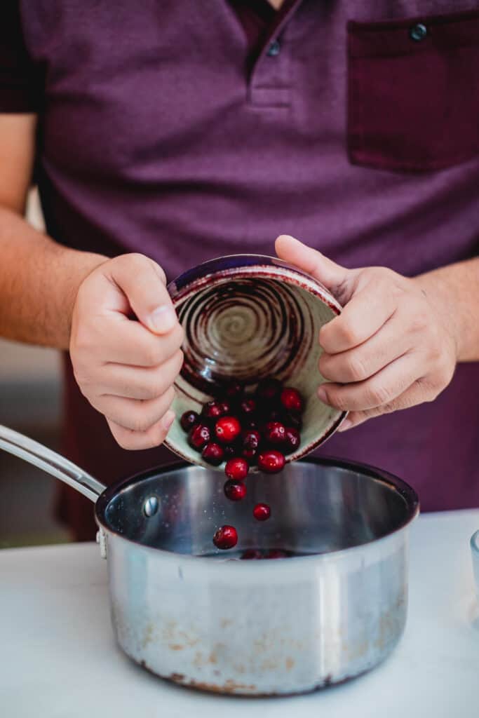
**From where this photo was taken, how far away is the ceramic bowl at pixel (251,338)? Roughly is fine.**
The ceramic bowl at pixel (251,338) sits about 76 cm away.

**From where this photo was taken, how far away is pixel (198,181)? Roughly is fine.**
Pixel (198,181) sits about 89 cm away.

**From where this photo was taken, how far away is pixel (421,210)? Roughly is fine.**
Pixel (421,210) sits about 91 cm away.

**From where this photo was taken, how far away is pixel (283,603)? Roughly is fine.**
Pixel (283,603) sits about 61 cm away.

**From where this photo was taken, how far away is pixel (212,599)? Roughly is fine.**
Pixel (212,599) sits about 61 cm away.

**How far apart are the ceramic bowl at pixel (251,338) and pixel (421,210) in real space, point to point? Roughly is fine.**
Best guess: 22 cm.

